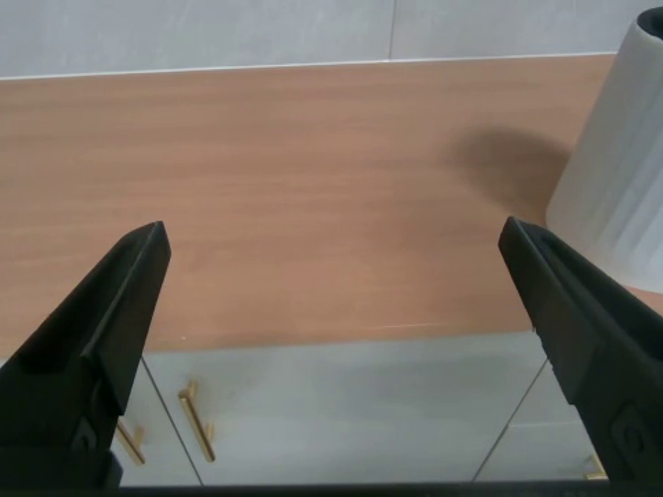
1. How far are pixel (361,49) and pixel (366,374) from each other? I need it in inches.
23.6
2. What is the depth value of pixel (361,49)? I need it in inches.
31.3
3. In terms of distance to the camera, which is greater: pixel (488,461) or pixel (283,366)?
pixel (488,461)
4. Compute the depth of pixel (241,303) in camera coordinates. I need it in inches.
14.9
